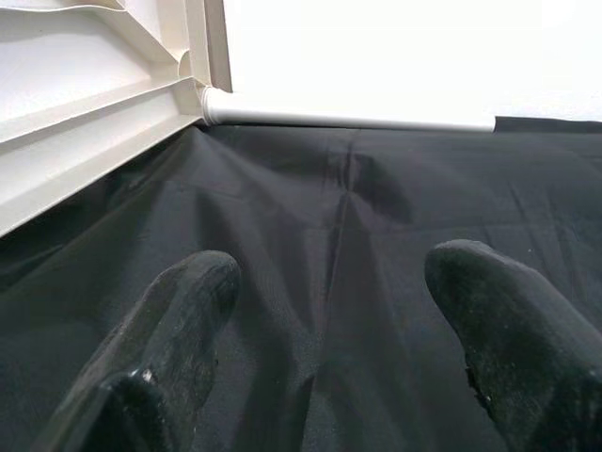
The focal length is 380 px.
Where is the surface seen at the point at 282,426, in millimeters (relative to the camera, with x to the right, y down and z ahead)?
(-7, 73, 135)

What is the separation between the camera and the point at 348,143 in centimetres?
40.8

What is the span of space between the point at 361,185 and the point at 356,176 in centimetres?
1.9

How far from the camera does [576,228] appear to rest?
25.5 cm

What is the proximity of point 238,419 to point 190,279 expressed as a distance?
84 mm

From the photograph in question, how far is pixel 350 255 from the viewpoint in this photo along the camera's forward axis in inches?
8.94

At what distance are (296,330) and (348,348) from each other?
2.5cm

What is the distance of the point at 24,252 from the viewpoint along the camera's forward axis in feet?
0.784

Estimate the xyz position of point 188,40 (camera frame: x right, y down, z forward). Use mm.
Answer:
(-132, -212, 444)

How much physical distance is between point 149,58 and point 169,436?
1.280ft

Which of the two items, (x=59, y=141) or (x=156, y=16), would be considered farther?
(x=156, y=16)

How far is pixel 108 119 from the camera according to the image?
1.048ft

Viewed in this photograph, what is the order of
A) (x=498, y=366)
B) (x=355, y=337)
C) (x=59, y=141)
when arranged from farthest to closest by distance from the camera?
1. (x=59, y=141)
2. (x=355, y=337)
3. (x=498, y=366)

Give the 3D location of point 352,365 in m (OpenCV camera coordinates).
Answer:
(0.021, 0.060, 0.158)

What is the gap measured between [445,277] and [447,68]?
0.478 m

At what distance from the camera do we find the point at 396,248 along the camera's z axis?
233 millimetres

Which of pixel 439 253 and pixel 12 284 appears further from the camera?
pixel 12 284

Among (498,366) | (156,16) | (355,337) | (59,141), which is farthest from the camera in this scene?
(156,16)

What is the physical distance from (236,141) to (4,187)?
24.0cm

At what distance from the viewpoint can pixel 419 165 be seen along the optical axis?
1.146ft

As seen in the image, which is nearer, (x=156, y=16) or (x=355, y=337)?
(x=355, y=337)

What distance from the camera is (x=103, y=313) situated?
0.610 feet

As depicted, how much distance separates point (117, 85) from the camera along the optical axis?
13.10 inches
